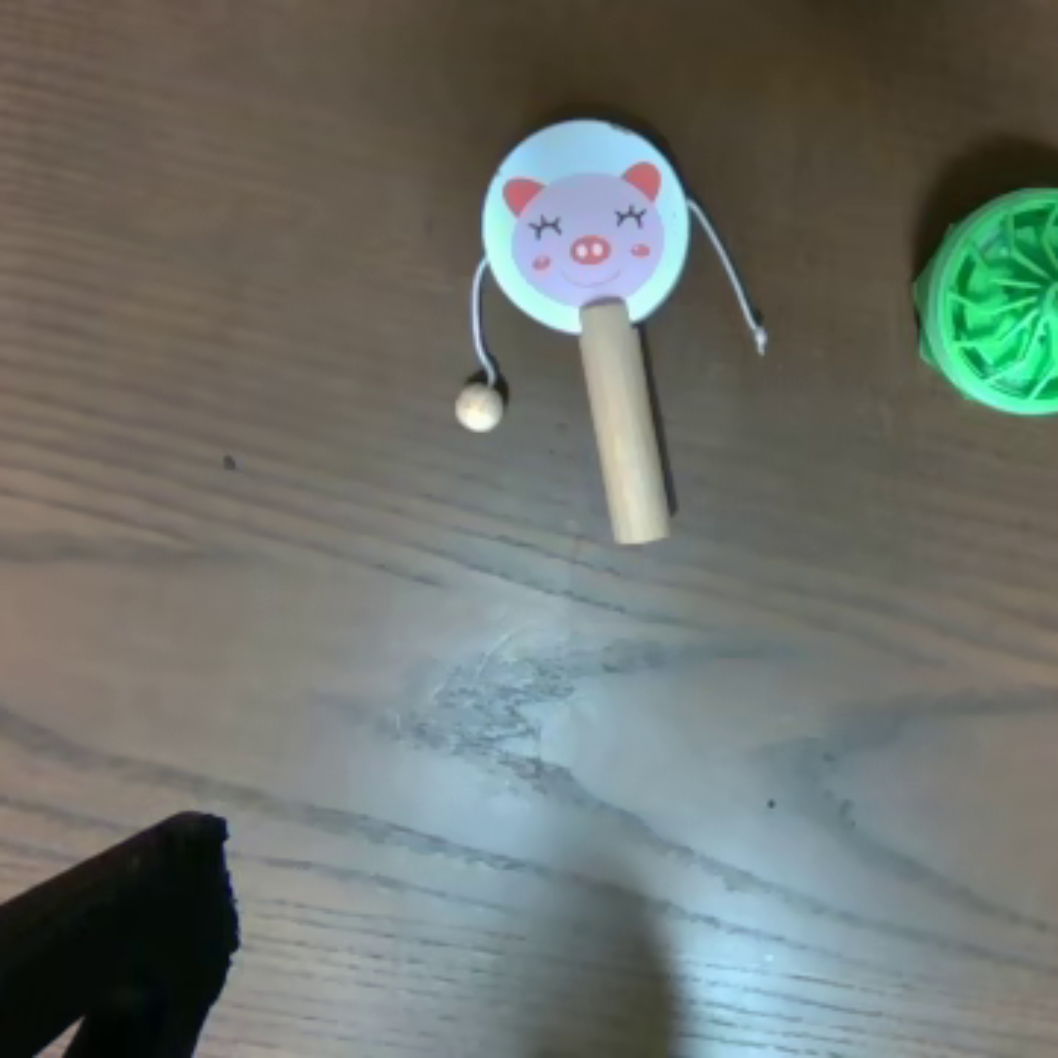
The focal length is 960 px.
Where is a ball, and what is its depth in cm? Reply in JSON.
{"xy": [1035, 295], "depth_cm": 21.6}
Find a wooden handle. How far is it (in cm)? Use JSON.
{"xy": [627, 427], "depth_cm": 23.4}
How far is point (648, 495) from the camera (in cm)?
23.7
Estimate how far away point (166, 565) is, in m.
0.252
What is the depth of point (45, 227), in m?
0.236
